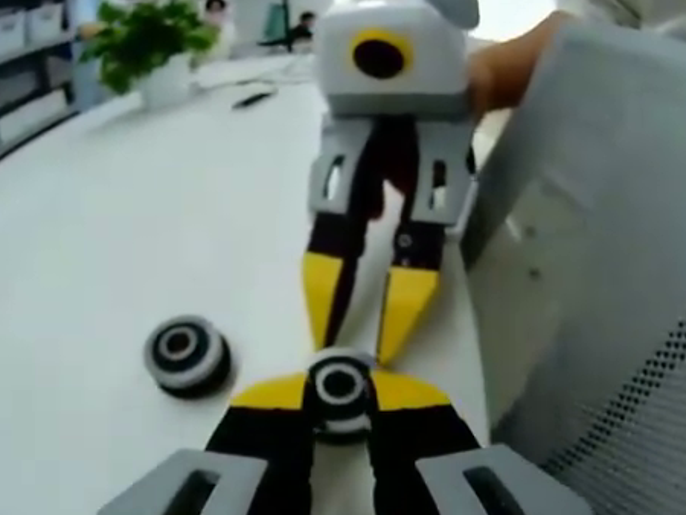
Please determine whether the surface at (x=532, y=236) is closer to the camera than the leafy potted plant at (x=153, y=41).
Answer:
yes
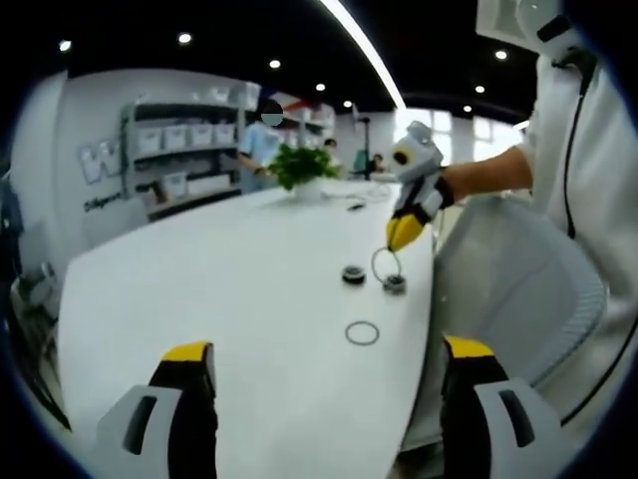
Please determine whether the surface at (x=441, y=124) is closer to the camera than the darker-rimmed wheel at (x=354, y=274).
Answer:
no
